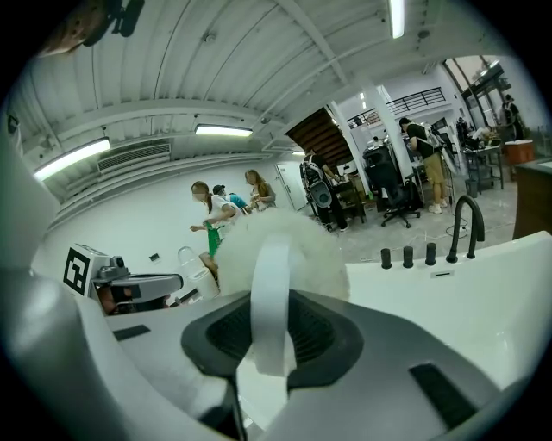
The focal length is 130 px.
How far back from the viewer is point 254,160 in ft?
12.506

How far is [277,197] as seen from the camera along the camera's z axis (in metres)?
4.386

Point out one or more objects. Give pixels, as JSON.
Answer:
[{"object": "smooth white strap", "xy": [269, 293]}]

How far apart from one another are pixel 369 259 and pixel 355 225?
1127 millimetres

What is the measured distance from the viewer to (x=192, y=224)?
2471 millimetres

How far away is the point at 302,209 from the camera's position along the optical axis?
16.849 feet

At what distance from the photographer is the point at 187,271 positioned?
197.6 centimetres

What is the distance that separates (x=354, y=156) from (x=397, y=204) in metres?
1.575

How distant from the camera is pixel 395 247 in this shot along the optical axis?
1.214m

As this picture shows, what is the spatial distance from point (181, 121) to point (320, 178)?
8.017ft

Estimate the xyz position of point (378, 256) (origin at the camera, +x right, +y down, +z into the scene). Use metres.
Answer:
(1.179, 0.366, 1.257)

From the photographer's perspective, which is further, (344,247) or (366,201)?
(366,201)

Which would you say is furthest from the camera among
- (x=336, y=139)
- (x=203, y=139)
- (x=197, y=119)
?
(x=336, y=139)

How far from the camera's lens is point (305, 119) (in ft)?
9.021

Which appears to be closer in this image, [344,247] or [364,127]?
[344,247]

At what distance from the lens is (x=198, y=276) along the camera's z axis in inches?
73.04

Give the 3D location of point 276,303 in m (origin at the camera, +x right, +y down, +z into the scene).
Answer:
(0.000, 0.045, 0.068)

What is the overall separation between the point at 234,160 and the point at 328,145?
2870mm
